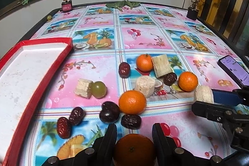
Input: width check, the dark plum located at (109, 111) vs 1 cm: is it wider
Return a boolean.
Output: true
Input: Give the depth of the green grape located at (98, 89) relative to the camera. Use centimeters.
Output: 17.9 cm
